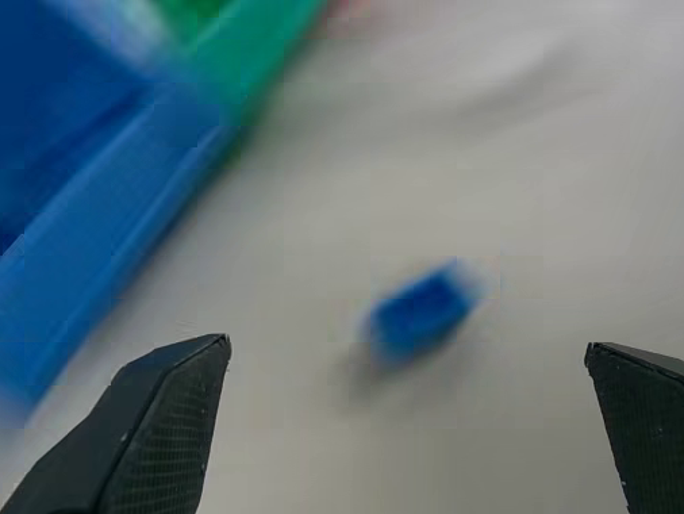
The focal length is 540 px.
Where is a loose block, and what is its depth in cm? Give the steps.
Pixel: (422, 309)
Endpoints: (370, 348), (472, 282)
Span in pixels = sqrt((472 - 370)^2 + (348 - 282)^2) = 121 px
Physical span ≈ 3.9 cm
Distance from the camera = focal length * physical span / span in pixels = 540 * 3.9 / 121 = 17.4 cm
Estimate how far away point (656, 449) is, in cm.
7.8
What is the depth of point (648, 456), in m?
0.080
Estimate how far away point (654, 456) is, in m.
0.078
